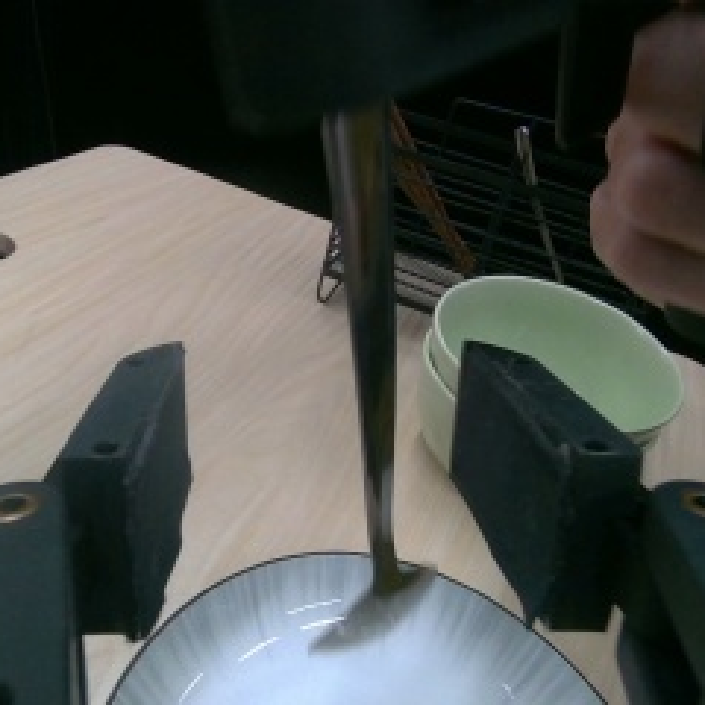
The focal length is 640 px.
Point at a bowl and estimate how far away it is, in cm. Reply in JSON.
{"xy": [524, 315], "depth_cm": 36.4}
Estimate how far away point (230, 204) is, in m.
0.60
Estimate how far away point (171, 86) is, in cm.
131.6
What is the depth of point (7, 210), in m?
0.52
